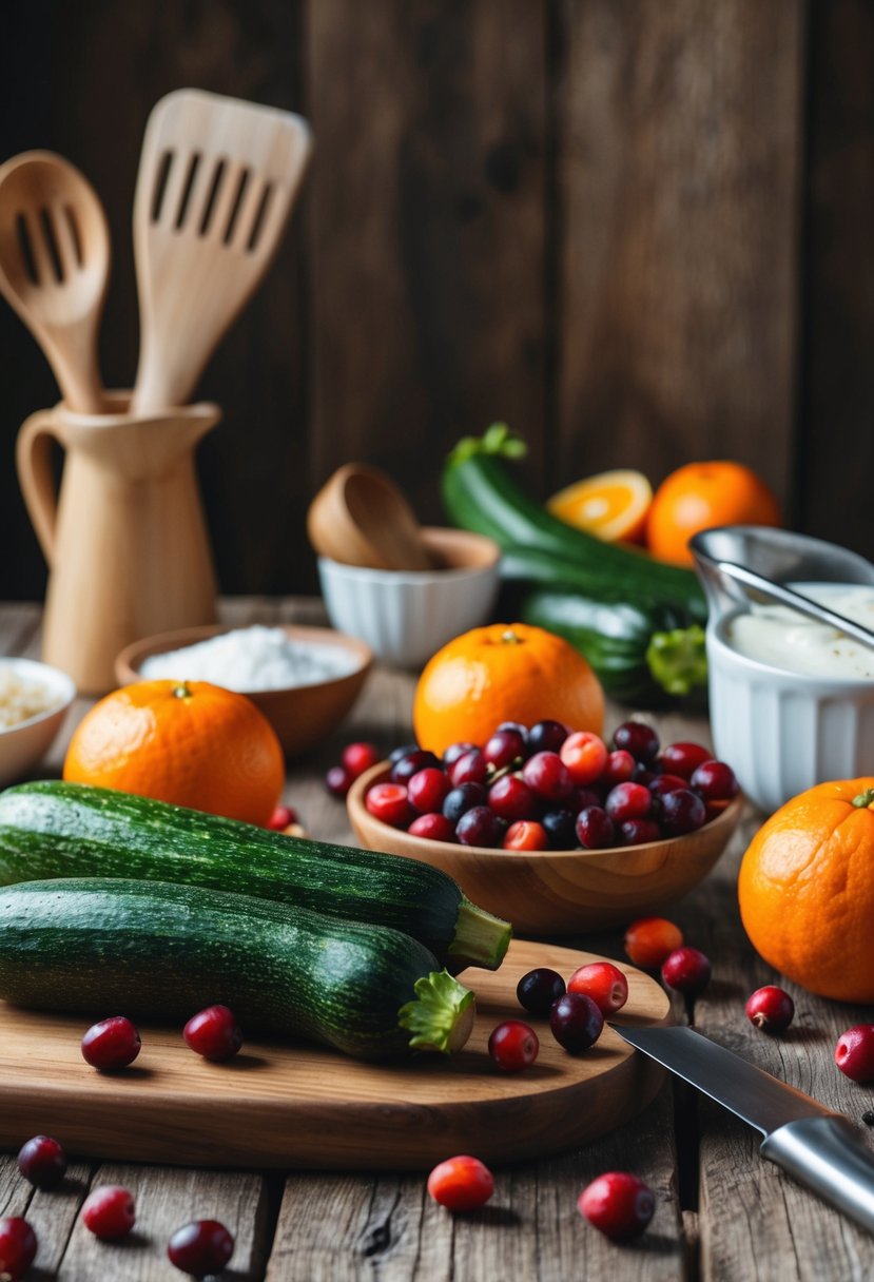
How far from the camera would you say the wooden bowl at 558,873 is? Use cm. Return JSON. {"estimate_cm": 80.3}
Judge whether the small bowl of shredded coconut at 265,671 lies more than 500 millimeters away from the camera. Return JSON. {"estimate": true}
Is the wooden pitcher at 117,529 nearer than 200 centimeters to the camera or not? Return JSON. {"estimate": true}
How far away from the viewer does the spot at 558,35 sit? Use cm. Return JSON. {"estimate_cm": 133.7}
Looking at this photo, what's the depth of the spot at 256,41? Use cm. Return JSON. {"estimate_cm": 133.0}
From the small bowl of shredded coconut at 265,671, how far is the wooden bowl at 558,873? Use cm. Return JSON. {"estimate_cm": 24.1}
